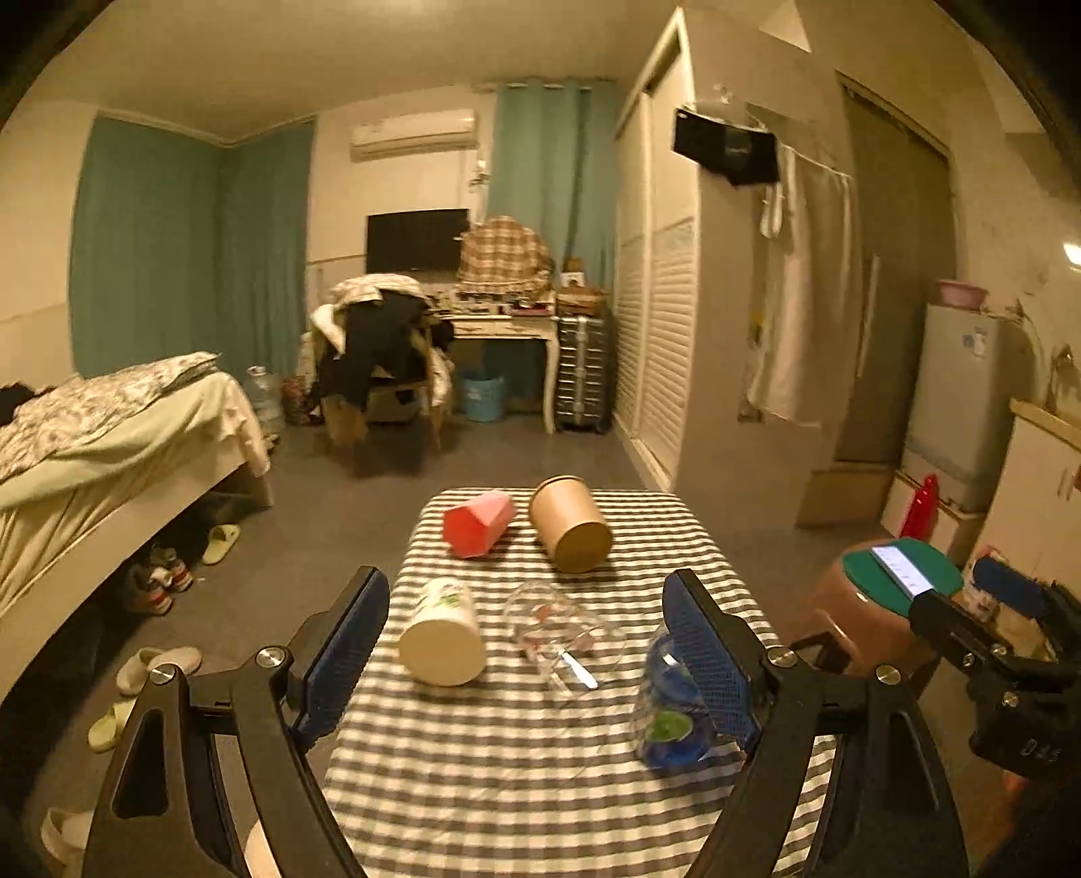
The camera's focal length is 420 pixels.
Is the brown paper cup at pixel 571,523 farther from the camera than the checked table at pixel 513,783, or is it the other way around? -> The brown paper cup
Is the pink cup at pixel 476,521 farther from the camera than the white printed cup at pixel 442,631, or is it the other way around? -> The pink cup
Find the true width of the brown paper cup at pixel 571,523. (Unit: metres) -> 0.076 metres
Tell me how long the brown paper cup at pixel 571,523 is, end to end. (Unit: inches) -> 4.6 inches
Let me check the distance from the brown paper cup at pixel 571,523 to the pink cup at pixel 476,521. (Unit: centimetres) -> 10.7 centimetres
